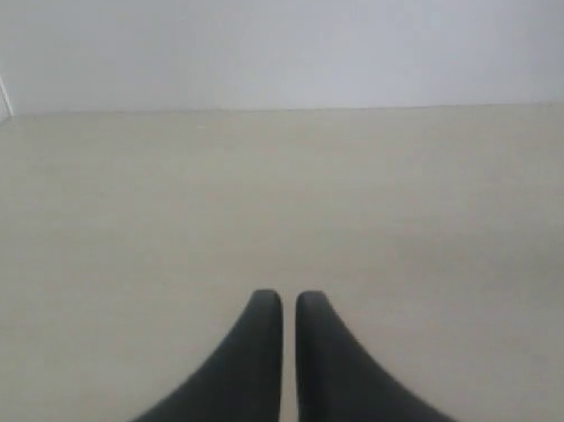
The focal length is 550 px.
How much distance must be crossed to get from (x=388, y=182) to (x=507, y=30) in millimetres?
248

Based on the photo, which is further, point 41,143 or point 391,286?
point 41,143

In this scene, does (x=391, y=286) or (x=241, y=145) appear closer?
(x=391, y=286)

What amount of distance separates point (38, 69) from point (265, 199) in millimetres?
383

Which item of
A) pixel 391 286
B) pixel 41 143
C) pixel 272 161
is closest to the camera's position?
pixel 391 286

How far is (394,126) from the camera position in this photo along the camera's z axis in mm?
647

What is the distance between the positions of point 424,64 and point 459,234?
278 millimetres

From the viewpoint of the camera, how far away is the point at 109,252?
48.0cm

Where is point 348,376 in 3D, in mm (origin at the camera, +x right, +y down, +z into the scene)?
(9, 23, 78)

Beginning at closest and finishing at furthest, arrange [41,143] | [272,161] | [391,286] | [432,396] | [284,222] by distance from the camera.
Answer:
[432,396] → [391,286] → [284,222] → [272,161] → [41,143]

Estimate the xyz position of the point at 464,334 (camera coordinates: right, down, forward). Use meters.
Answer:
(0.122, 0.083, 0.370)

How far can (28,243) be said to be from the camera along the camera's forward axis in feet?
1.651

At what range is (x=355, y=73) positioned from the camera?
0.674 m

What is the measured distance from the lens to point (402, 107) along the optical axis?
27.19 inches

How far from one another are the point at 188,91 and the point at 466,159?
35.5cm

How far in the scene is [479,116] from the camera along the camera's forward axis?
0.650m

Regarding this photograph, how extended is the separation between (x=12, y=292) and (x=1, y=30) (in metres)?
0.392

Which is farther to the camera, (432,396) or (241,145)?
(241,145)

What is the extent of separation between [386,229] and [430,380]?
0.161 metres

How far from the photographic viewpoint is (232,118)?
0.701 metres

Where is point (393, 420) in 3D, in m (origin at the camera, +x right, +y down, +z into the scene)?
(0.013, 0.024, 0.065)

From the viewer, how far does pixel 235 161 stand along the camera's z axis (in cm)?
60.2

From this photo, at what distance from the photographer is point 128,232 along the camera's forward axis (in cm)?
50.4
